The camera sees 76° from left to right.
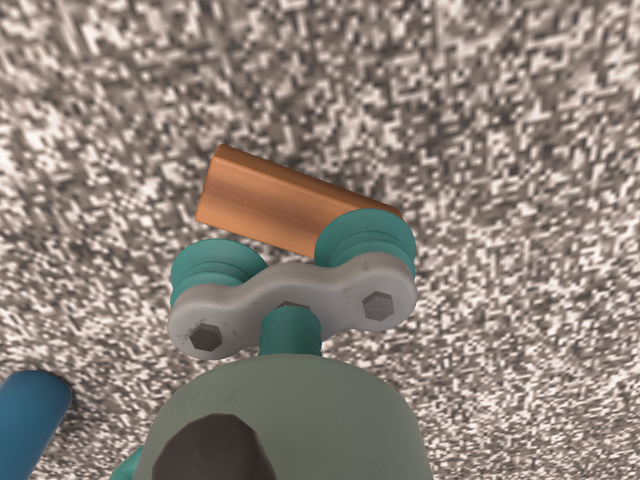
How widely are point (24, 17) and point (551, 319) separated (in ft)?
1.502

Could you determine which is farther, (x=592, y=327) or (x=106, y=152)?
(x=592, y=327)

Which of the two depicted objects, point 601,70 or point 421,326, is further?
point 421,326

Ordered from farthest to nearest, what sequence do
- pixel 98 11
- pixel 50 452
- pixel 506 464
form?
pixel 506 464 > pixel 50 452 > pixel 98 11

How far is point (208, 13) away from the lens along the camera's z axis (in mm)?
240

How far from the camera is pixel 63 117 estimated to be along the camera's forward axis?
0.266m

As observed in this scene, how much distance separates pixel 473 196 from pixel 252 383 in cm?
28.3

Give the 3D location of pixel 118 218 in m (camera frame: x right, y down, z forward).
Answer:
(-0.151, -0.016, 0.305)

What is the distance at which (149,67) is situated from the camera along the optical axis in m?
0.253

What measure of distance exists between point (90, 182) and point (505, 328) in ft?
1.212

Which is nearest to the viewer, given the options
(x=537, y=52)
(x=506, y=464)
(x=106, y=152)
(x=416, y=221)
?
(x=537, y=52)

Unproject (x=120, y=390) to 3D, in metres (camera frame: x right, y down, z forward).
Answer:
(-0.196, 0.148, 0.400)

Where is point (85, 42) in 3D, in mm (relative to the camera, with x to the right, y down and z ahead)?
(-141, -119, 245)

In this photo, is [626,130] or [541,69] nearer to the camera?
[541,69]

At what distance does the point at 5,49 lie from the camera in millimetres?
245

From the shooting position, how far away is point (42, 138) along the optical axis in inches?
10.73

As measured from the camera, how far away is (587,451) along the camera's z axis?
0.489 m

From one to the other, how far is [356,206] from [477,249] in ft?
0.399

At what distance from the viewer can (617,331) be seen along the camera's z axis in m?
0.388

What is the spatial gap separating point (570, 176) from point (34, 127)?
37.8 centimetres

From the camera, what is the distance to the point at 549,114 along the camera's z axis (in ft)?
0.915

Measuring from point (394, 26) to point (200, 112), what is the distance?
13.4 centimetres

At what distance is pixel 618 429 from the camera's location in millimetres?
469
